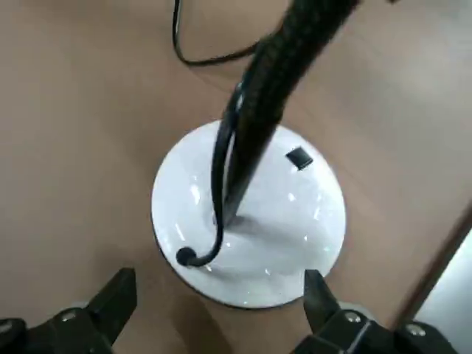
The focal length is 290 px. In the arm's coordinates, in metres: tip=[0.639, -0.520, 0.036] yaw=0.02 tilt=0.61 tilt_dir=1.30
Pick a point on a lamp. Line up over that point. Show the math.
Lamp: at (222, 296)
Going straight down, the gripper lands at: (216, 279)
Offset right in the picture: about 0.004 m
Offset up in the picture: about -0.009 m
Picture right, in the arm's axes = (cos(yaw), sin(yaw)) = (cos(0.02), sin(0.02)) = (1.000, 0.020)
Picture up, in the arm's axes = (-sin(yaw), cos(yaw)) = (-0.020, 1.000)
Move = offset right * picture right + offset up * picture up = 0.004 * (1.000, 0.020) + (-0.009) * (-0.020, 1.000) = (0.004, -0.009) m
Target = tip + move = (0.639, -0.520) + (0.004, -0.009) = (0.643, -0.529) m
Length of the move = sqrt(0.004^2 + (-0.009)^2) = 0.010 m
Lined up before moving (within 0.02 m)? 0.010 < 0.02, so yes
